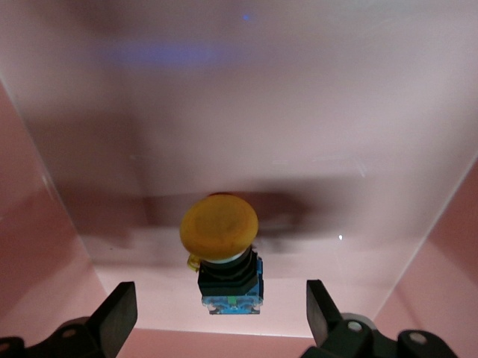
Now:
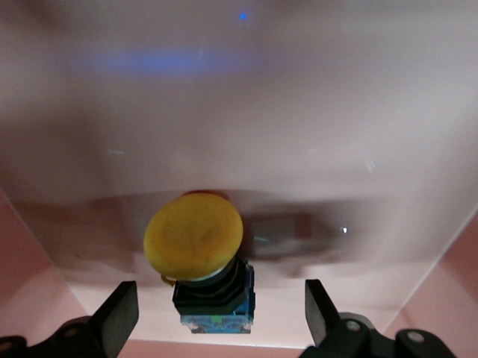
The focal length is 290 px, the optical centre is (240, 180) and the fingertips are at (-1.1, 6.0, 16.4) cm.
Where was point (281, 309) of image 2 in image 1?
[285, 298]
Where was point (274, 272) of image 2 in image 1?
[279, 263]
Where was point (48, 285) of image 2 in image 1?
[76, 268]
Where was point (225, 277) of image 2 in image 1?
[242, 262]
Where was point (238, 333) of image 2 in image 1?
[249, 313]
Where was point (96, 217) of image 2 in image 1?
[132, 211]
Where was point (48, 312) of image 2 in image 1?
[73, 295]
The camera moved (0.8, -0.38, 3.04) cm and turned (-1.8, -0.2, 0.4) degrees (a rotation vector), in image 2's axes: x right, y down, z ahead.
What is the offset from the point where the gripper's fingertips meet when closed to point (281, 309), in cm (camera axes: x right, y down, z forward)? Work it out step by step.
Same point in image 1: (285, 298)
Lens distortion: small
Corrected for the turn = (285, 298) rotated by (1.8, 0.2, -0.4) degrees = (286, 287)
Shift in y = 287 - 309 = -22 px
Pixels from centre = 287 - 180 = 107 px
Depth = (focal length × move down - pixels from centre × move ahead) / shift = (290 × (-0.38) - 107 × 3.04) / (-22) = (-110.2 - 325.28) / (-22) = -435.48 / (-22) = 19.8 cm
Right of the camera = (x - centre x) × depth / focal length = (281 - 240) × 19.8 / 290 = 2.8 cm
Down from the camera = (y - centre y) × depth / focal length = (309 - 180) × 19.8 / 290 = 8.8 cm
From the fingertips = (right, down, depth) - fingertips = (2.8, 8.8, 19.8) - (-1.1, 6.0, 16.4) = (3.9, 2.8, 3.4) cm
Would closing now pinch that exact spot? no
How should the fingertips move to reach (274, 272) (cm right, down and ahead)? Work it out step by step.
Same point in image 1: (279, 263)
Lens distortion: small
Corrected for the turn = (279, 263) rotated by (1.8, 0.2, -0.4) degrees = (280, 253)
Shift in y = 253 - 272 = -19 px
Pixels from centre = 253 - 180 = 73 px
Depth = (focal length × move down - pixels from centre × move ahead) / shift = (290 × (-0.38) - 73 × 3.04) / (-19) = (-110.2 - 221.92) / (-19) = -332.12 / (-19) = 17.5 cm
Right of the camera = (x - centre x) × depth / focal length = (274 - 240) × 17.5 / 290 = 2.1 cm
Down from the camera = (y - centre y) × depth / focal length = (272 - 180) × 17.5 / 290 = 5.6 cm
From the fingertips = (right, down, depth) - fingertips = (2.1, 5.6, 17.5) - (-1.1, 6.0, 16.4) = (3.2, -0.4, 1.1) cm
Would closing now pinch that exact spot? maybe
